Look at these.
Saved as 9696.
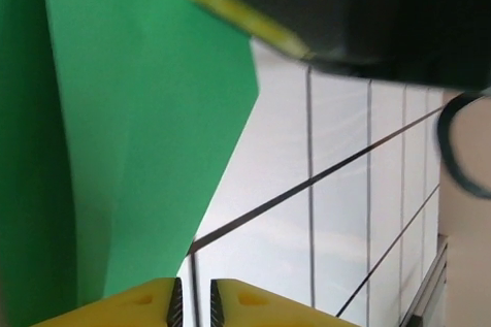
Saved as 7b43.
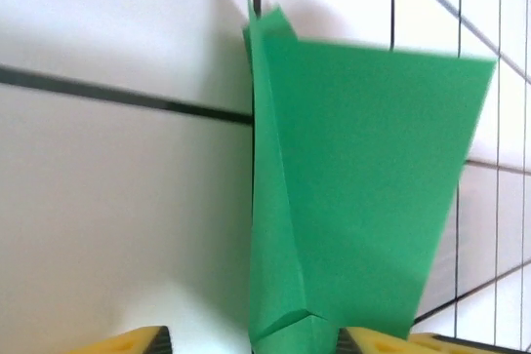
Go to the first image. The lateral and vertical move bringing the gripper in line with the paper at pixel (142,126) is 16 mm left and 23 mm up.
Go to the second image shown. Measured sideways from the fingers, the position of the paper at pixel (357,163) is 33 mm right.
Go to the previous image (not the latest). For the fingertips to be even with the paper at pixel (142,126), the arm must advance 45 mm.
